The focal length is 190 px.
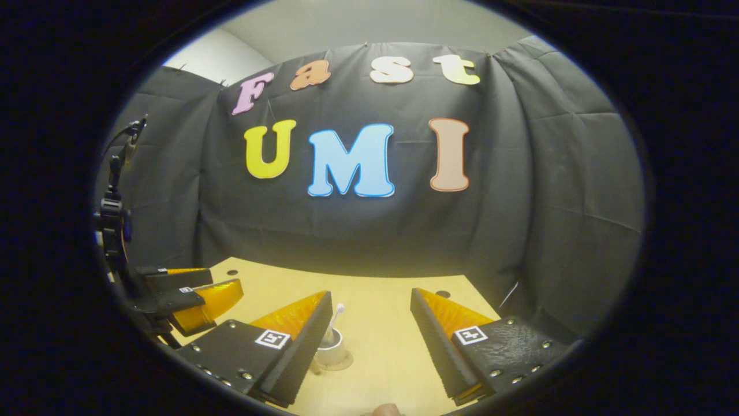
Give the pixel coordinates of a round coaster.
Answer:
(343, 364)

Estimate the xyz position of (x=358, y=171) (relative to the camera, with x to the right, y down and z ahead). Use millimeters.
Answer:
(-39, -177, 680)

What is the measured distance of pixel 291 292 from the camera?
1.800 ft

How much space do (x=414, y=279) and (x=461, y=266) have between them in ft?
0.661

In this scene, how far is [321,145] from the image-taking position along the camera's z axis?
2.299 ft

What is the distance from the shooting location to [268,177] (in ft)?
2.513

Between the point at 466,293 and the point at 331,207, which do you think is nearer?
the point at 466,293

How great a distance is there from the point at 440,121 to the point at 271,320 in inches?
29.83

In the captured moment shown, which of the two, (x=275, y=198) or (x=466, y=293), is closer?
(x=466, y=293)

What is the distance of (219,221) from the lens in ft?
2.541

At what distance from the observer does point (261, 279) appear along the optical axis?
1.983ft

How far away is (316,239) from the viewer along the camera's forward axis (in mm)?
760

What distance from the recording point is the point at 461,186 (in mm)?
608

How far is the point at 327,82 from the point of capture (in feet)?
2.135

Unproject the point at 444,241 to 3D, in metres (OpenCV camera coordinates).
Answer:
(0.283, 0.121, 0.657)

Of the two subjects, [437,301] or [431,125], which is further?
[431,125]

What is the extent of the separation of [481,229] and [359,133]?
63.1 centimetres

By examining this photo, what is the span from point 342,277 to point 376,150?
56.6 centimetres

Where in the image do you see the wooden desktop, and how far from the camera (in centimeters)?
(378, 330), 39.2 centimeters

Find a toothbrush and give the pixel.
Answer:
(340, 307)
